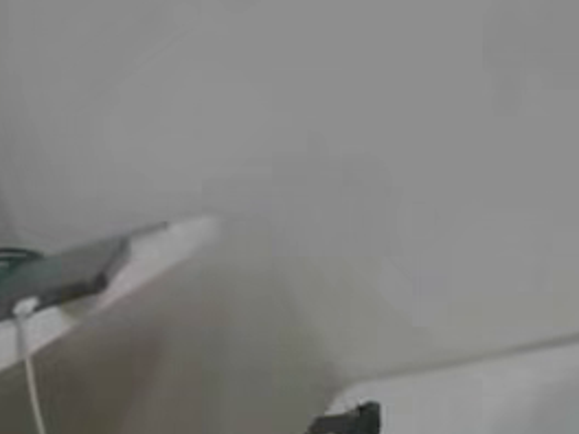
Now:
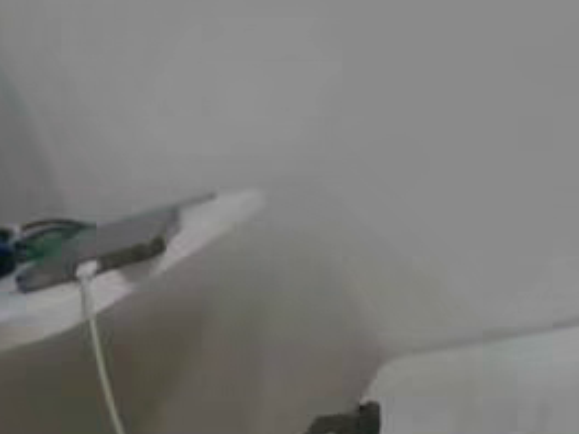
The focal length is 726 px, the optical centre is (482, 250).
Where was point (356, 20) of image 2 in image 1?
[312, 49]
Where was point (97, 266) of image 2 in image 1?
[36, 302]
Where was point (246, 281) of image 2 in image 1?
[202, 309]
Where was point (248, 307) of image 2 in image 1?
[204, 336]
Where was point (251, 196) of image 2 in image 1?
[204, 225]
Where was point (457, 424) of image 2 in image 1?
out of view
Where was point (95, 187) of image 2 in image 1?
[46, 214]
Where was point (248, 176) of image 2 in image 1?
[204, 203]
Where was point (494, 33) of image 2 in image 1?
[450, 63]
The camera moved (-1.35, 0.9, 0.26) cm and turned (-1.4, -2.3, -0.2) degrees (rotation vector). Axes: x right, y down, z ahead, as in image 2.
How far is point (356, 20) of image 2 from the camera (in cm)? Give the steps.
Same point in image 1: (312, 49)
Lens distortion: small
Without the rotation = (312, 49) rotated by (1.4, 2.3, 0.2) degrees = (342, 31)
Disparity in x = 342 - 356 = -14 px
Pixels from centre = 342 - 482 = -140 px
Depth = (focal length * move right - pixels from centre * move ahead) / disparity = (726 * (-1.35) - (-140) * 0.26) / (-14) = (-980.1 - (-36.4)) / (-14) = -943.7 / (-14) = 67.4 cm
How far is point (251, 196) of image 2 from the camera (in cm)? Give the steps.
Same point in image 1: (204, 225)
Lens distortion: small
Without the rotation = (204, 225) rotated by (1.4, 2.3, 0.2) degrees = (237, 207)
Disparity in x = 237 - 251 = -14 px
Pixels from centre = 237 - 482 = -245 px
Depth = (focal length * move right - pixels from centre * move ahead) / disparity = (726 * (-1.35) - (-245) * 0.26) / (-14) = (-980.1 - (-63.7)) / (-14) = -916.4 / (-14) = 65.5 cm
